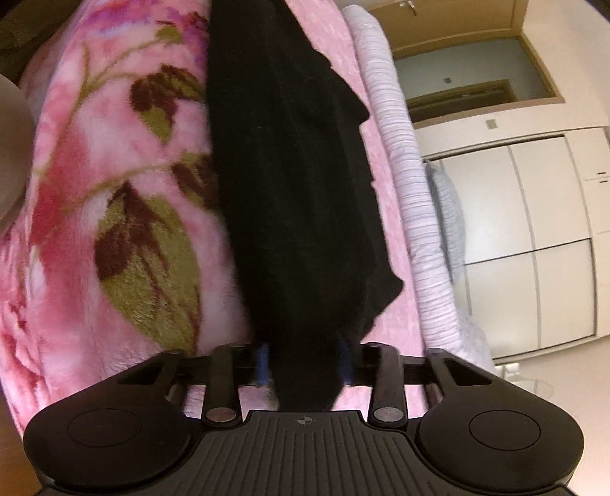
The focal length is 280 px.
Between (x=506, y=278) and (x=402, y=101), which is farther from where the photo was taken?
(x=506, y=278)

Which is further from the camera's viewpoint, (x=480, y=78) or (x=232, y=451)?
(x=480, y=78)

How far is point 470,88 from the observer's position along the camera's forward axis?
2.592m

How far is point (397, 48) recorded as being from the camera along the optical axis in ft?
6.054

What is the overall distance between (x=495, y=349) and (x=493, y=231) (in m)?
0.969

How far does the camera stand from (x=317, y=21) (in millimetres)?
482

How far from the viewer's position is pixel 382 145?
0.754 m

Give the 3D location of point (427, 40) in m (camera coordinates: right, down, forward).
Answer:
(1.056, -1.915, 1.708)

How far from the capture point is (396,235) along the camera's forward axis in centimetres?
65.4

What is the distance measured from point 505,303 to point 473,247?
535 millimetres

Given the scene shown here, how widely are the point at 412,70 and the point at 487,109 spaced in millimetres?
1731

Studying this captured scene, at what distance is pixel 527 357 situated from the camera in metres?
1.701

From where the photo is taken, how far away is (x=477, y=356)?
2.392 feet

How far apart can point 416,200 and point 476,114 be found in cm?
179.2

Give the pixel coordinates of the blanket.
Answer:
(114,191)

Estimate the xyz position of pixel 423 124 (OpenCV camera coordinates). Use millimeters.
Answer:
(969, -1130, 1980)

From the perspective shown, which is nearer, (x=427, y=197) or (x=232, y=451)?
(x=232, y=451)

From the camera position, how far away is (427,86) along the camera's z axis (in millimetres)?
2846
